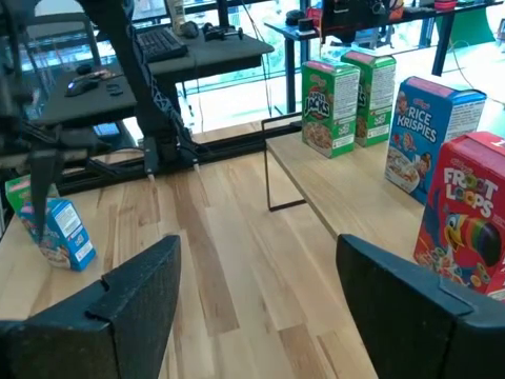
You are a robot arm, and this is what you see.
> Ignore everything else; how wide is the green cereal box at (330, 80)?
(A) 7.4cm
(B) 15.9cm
A
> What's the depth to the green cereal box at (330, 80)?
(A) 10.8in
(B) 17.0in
B
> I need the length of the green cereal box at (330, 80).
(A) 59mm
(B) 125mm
B
